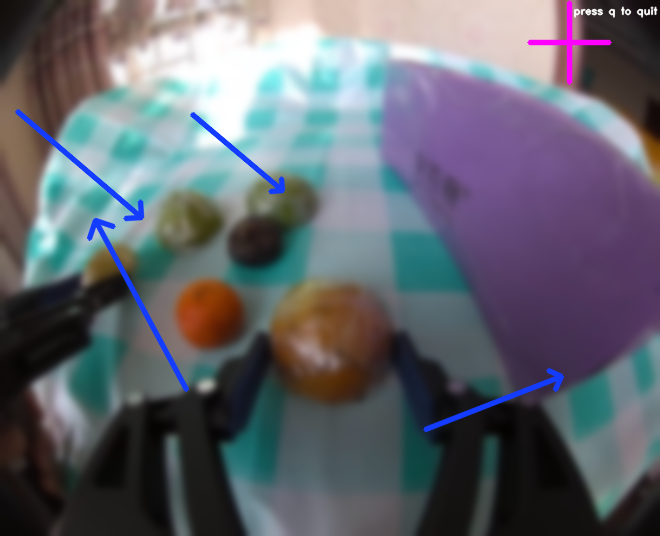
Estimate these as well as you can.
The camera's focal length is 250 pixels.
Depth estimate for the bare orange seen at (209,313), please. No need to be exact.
4 inches.

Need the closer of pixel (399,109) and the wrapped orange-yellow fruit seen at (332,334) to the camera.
The wrapped orange-yellow fruit seen at (332,334).

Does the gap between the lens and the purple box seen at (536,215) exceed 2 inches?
Yep.

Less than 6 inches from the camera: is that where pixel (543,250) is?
Yep.

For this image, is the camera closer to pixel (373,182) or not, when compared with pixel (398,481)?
Nope.

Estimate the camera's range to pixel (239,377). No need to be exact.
3 inches.

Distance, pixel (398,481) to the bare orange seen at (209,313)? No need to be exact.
5 inches.

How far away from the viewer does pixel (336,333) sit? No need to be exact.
4 inches.

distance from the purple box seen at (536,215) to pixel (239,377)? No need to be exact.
5 inches.

